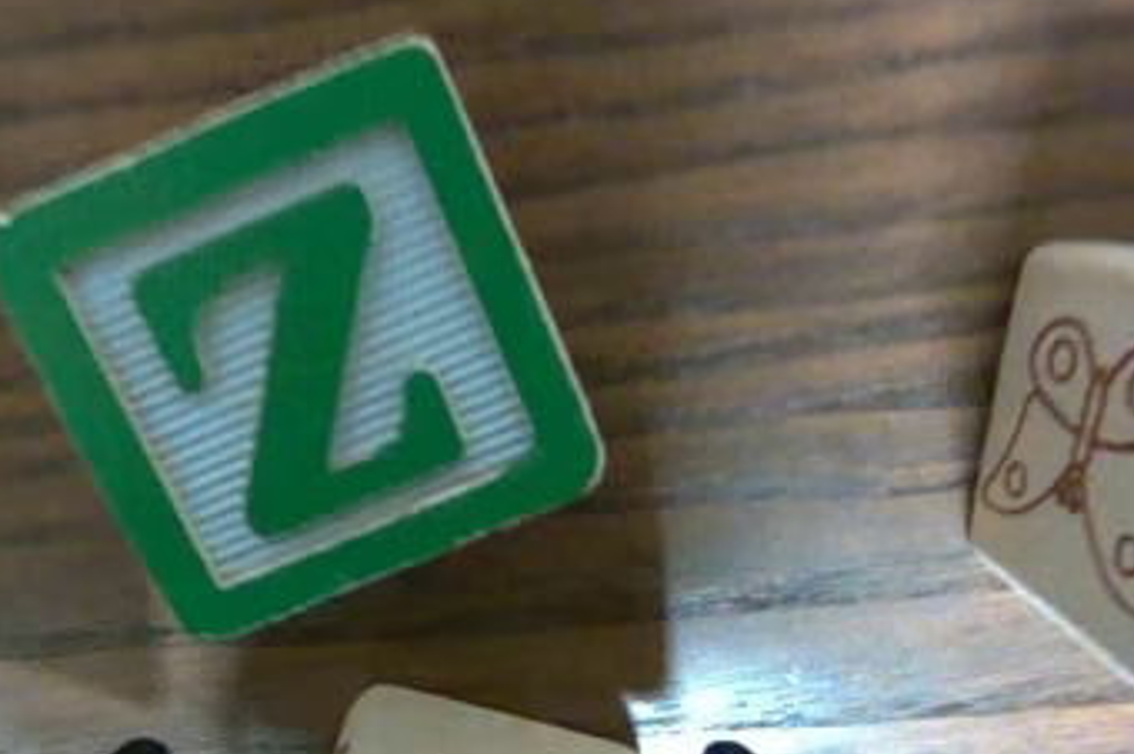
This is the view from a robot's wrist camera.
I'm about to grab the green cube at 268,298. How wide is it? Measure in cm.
I'd say 2.9 centimeters.

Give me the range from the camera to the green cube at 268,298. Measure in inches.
2.5 inches, roughly.

